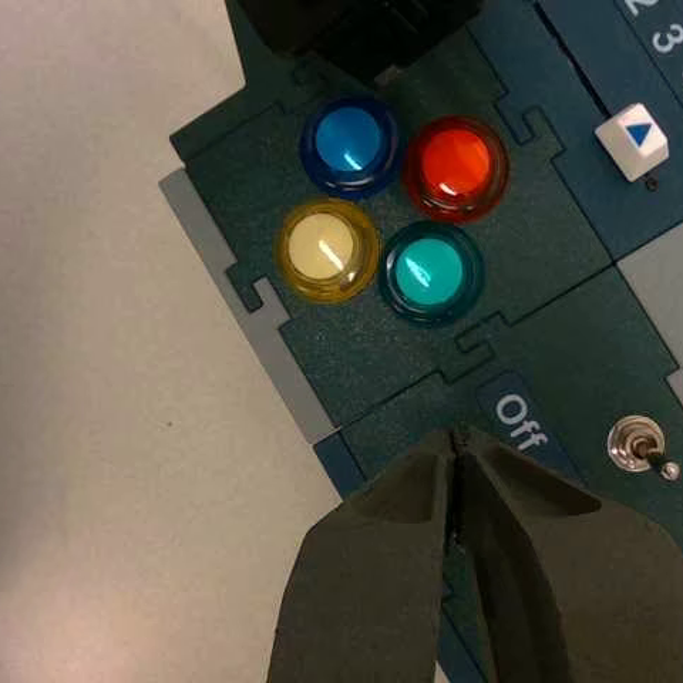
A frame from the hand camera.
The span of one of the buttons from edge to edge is 1.2 in.
